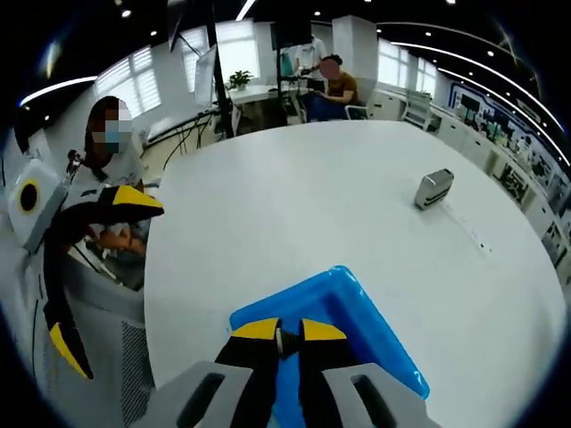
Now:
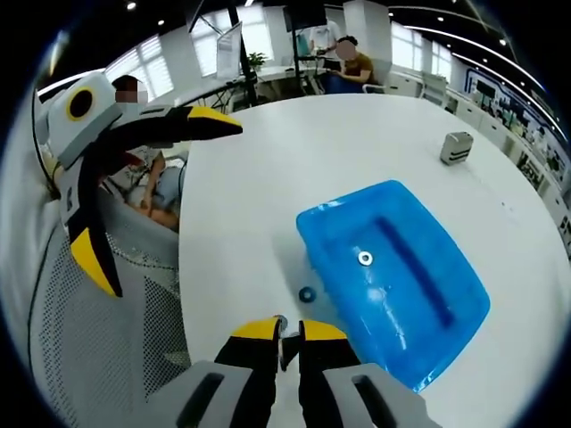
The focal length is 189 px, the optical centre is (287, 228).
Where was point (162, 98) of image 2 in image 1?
[149, 113]
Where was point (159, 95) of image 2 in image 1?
[146, 110]
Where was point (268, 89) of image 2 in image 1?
[250, 110]
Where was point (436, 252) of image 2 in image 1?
[385, 337]
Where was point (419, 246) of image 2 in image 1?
[369, 327]
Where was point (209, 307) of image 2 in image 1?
[175, 367]
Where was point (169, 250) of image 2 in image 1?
[138, 308]
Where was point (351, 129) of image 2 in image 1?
[320, 172]
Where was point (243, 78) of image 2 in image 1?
[215, 107]
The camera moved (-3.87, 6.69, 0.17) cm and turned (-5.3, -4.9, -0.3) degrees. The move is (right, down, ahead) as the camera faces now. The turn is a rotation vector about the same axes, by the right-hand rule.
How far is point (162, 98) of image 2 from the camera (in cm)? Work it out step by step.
Same point in image 1: (149, 113)
Lens distortion: too large to triangulate
Depth ≈ 237.3 cm
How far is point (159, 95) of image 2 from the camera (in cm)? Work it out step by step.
Same point in image 1: (146, 110)
Lens distortion: too large to triangulate
Depth ≈ 229.5 cm
